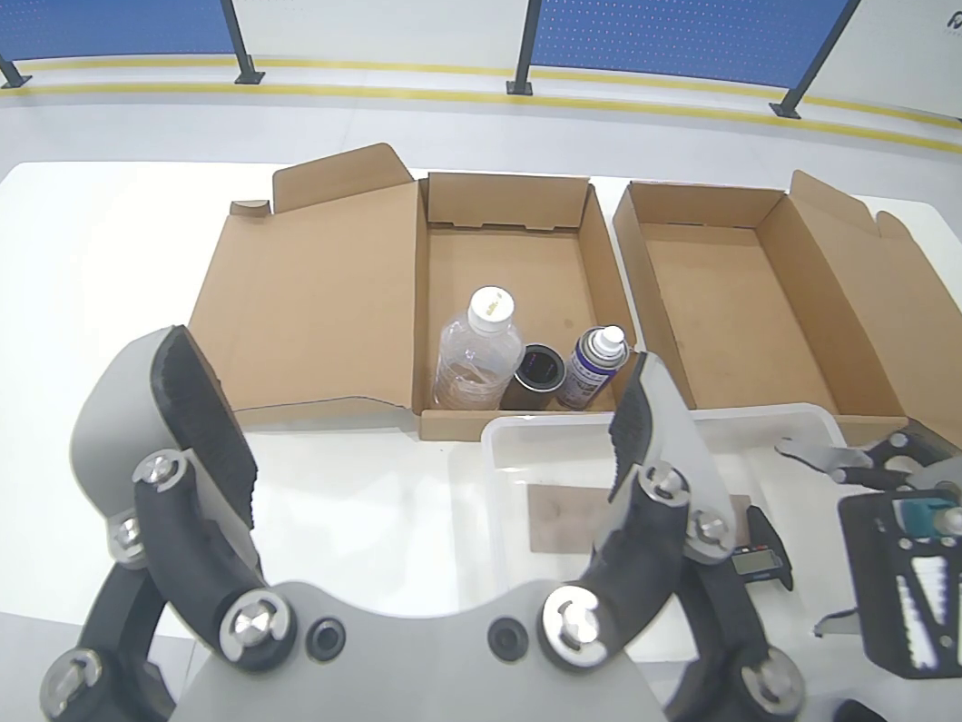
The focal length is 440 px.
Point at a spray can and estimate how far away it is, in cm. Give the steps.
Location: (601, 351)
Endpoints: (573, 351), (608, 381)
Apparent size = √((608 − 573)² + (381 − 351)²) = 46 px
Physical size ≈ 4.0 cm
Distance from the camera = focal length × physical size / apparent size = 440 × 4.0 / 46 = 38.3 cm
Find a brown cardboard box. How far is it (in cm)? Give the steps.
Location: (327, 301)
Endpoints: (207, 275), (628, 310)
Apparent size = √((628 − 207)² + (310 − 275)²) = 422 px
Physical size ≈ 49.4 cm
Distance from the camera = focal length × physical size / apparent size = 440 × 49.4 / 422 = 51.5 cm
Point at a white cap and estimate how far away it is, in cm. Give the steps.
Location: (492, 308)
Endpoints: (484, 335), (496, 287)
Apparent size = √((496 − 484)² + (335 − 287)²) = 49 px
Physical size ≈ 3.4 cm
Distance from the camera = focal length × physical size / apparent size = 440 × 3.4 / 49 = 30.5 cm
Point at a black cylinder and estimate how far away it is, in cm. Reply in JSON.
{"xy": [540, 374], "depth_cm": 41.2}
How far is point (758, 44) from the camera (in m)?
2.003
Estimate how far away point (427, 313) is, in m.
0.508
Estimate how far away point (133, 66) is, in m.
2.404
